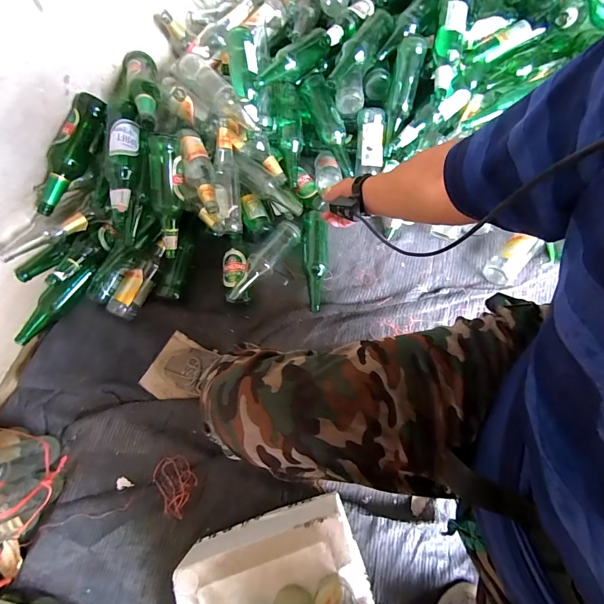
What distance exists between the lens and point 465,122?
827mm

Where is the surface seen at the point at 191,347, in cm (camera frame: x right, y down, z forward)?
(-27.5, 11.4, 86.7)

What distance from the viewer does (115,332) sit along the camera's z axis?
87.3 centimetres

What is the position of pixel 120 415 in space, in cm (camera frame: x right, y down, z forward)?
(-42.3, 26.5, 81.4)

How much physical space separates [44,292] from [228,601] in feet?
2.579

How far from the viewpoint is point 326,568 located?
603 millimetres

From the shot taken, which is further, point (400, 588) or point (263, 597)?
point (400, 588)

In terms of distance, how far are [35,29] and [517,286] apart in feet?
3.721

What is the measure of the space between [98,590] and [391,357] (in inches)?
32.19

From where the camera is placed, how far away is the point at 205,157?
79.0 cm

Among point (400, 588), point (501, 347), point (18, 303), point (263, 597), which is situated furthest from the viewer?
point (18, 303)

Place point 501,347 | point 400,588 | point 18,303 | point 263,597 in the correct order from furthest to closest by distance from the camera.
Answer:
1. point 18,303
2. point 400,588
3. point 263,597
4. point 501,347

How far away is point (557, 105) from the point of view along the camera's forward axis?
0.221m

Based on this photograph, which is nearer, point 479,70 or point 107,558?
point 107,558

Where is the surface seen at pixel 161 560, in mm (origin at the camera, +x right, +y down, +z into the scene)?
(-293, 539, 727)

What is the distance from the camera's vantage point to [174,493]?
0.722 meters

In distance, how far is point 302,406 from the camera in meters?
0.328

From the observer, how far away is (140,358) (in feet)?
2.844

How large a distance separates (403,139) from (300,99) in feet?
0.958

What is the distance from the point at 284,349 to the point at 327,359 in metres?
0.493

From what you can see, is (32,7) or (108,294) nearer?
(32,7)

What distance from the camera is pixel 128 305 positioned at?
0.846 m

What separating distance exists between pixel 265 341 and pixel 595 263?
0.729m
